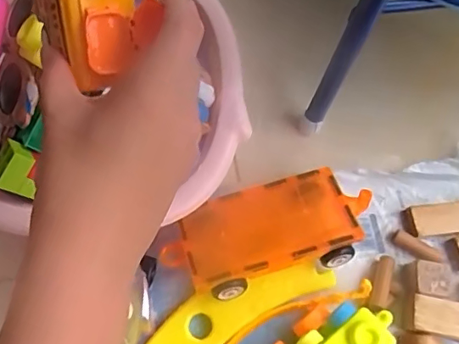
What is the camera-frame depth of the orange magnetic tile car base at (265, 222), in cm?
46.6
